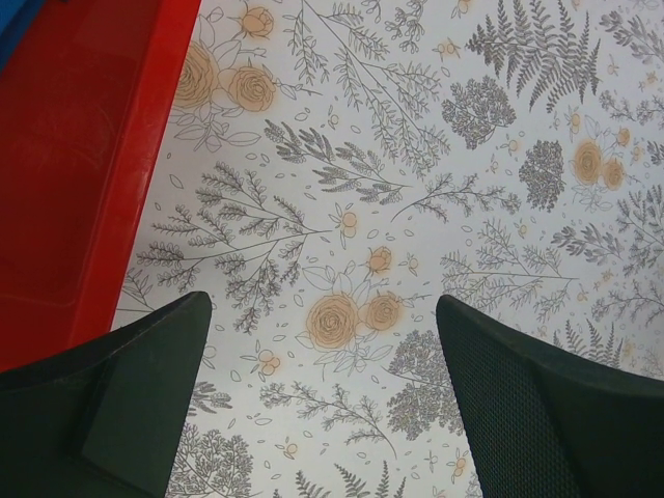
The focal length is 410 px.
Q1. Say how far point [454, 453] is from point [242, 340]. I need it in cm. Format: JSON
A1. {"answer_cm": 21.9}

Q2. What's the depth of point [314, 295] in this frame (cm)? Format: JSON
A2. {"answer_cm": 27.6}

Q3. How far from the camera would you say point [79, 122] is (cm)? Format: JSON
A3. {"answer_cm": 20.8}

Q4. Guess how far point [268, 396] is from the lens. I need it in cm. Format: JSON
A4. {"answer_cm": 27.0}

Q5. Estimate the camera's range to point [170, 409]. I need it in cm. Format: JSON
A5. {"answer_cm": 11.4}

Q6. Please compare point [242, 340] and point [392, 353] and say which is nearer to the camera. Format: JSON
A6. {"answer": "point [242, 340]"}

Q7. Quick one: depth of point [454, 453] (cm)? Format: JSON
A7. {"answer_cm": 34.5}

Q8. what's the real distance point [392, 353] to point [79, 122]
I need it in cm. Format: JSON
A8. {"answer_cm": 24.9}

